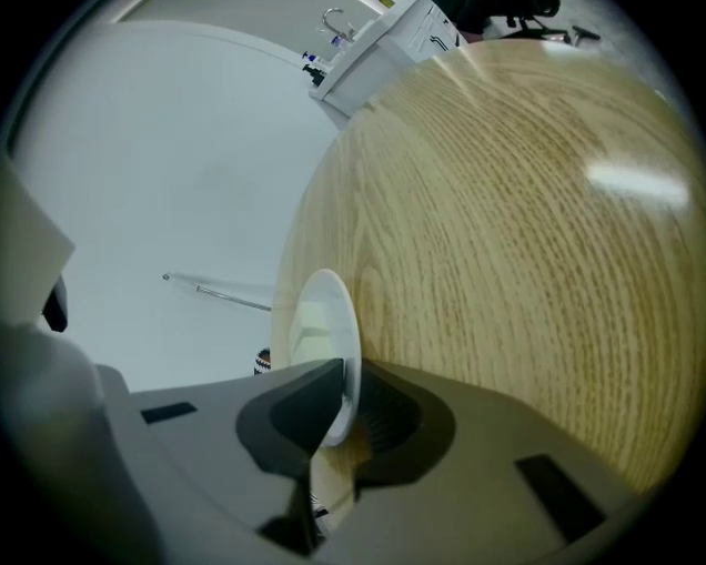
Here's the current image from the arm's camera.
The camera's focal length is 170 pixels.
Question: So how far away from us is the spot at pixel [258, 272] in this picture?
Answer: Maybe 0.696 meters.

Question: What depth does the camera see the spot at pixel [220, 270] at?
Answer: Around 0.607 meters.

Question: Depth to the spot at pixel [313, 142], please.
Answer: The camera is 0.603 meters from the spot at pixel [313, 142].

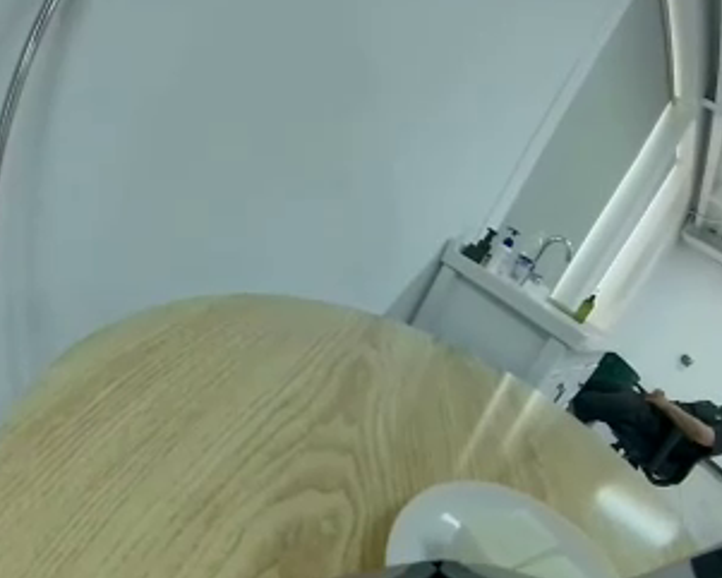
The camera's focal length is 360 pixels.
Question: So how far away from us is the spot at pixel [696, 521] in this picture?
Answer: Maybe 1.453 meters.

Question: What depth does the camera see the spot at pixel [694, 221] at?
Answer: Around 2.847 meters.

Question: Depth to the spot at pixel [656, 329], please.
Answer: The camera is 3.123 meters from the spot at pixel [656, 329].

